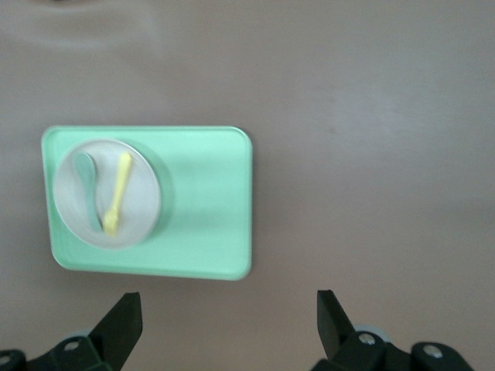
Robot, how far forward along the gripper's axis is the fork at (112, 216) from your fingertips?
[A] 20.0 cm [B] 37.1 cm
B
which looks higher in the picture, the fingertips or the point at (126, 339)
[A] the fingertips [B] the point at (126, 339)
A
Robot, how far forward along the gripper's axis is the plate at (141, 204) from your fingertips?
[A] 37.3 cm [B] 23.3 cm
A
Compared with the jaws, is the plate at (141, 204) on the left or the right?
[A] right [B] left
B
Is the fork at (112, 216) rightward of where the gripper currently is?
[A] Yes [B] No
B
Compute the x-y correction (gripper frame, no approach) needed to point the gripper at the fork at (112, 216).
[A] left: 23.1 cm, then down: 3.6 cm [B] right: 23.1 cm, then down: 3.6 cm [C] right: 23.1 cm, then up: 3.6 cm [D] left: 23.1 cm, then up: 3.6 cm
A
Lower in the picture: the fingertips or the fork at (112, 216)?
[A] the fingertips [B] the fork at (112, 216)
A
